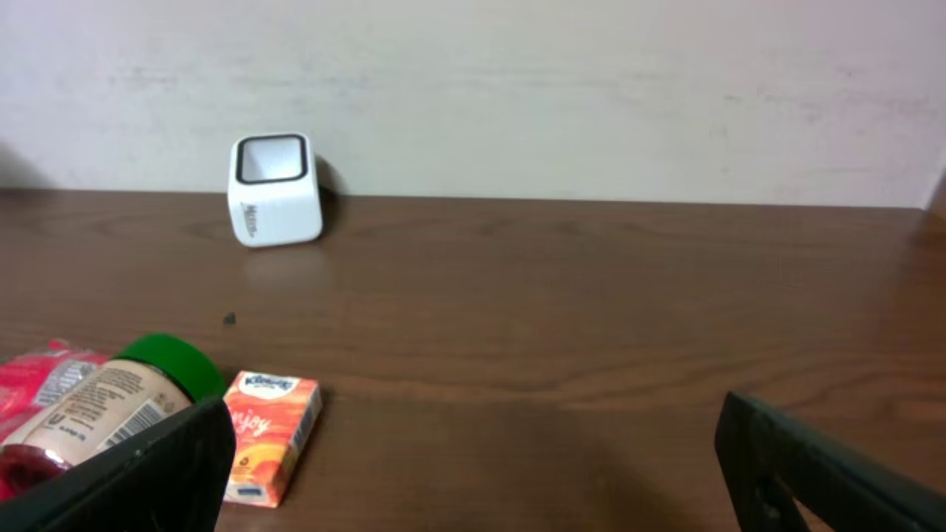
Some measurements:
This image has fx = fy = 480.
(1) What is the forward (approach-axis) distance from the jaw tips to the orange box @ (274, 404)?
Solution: roughly 147mm
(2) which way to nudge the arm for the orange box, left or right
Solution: left
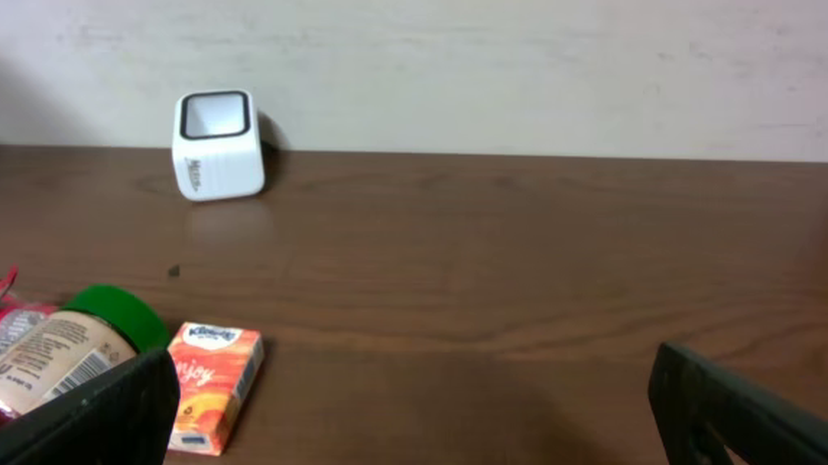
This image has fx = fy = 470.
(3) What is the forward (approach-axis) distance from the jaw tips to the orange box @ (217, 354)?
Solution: roughly 148mm
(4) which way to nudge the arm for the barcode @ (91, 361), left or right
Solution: left
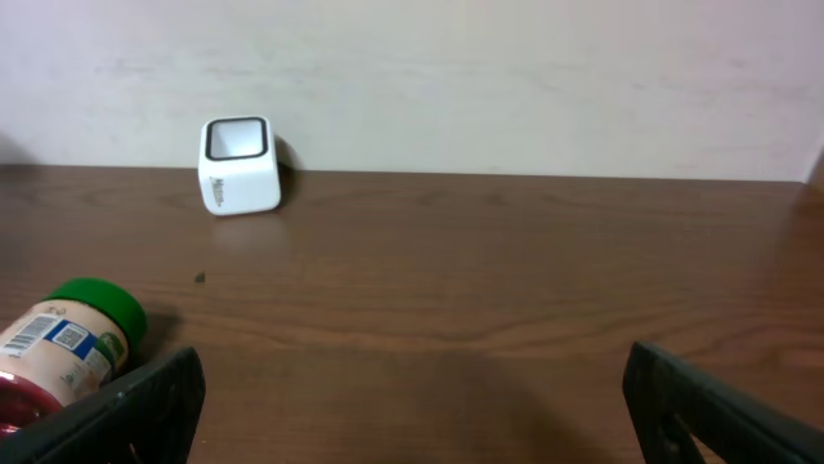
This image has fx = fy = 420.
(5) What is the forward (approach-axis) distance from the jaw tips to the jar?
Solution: roughly 123mm
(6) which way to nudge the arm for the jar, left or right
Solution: left
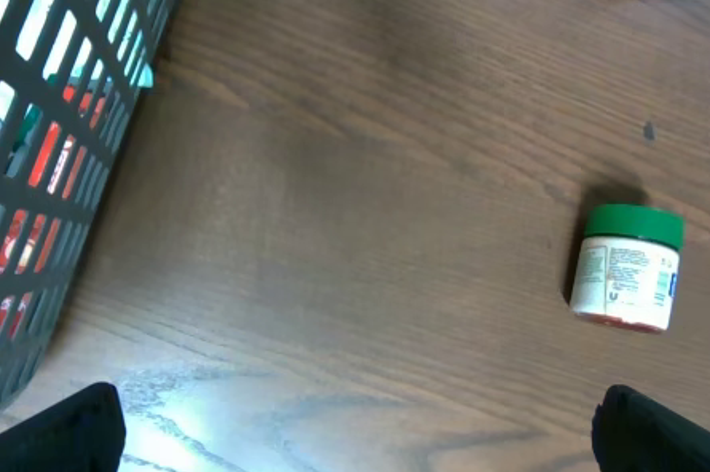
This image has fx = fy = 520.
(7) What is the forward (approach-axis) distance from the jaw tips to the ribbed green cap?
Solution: roughly 258mm
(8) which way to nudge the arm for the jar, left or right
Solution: right
